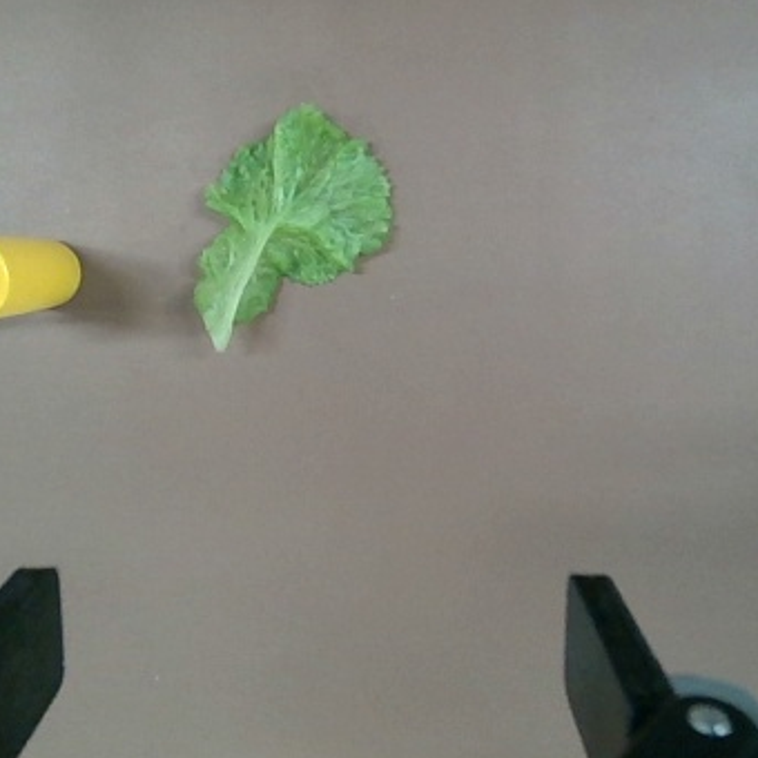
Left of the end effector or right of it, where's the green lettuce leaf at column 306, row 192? It's left for the green lettuce leaf at column 306, row 192.
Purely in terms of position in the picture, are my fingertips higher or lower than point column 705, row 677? The fingertips are higher in the picture.
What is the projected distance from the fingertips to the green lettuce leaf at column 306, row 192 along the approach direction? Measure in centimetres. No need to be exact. Around 44 cm forward.
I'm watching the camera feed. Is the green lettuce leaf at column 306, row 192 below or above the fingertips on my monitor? The green lettuce leaf at column 306, row 192 appears above the fingertips in the camera image.
